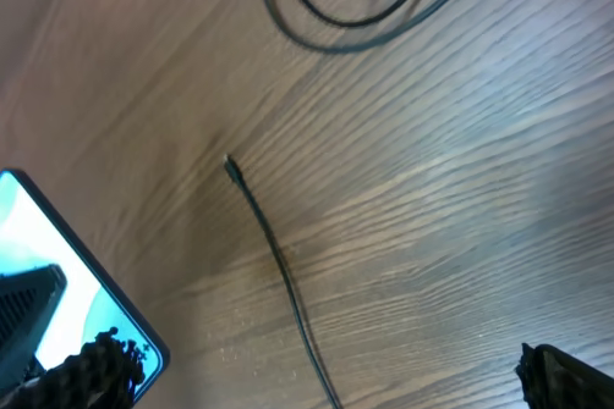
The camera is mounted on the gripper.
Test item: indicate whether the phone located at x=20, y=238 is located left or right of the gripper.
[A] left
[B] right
A

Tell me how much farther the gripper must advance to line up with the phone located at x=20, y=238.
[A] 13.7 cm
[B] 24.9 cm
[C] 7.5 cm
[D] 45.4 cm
A

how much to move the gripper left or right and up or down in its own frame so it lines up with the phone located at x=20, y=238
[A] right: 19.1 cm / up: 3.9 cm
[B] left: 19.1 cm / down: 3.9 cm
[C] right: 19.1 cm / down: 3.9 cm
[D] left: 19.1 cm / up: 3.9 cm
B

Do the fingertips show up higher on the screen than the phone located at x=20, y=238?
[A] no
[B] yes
A

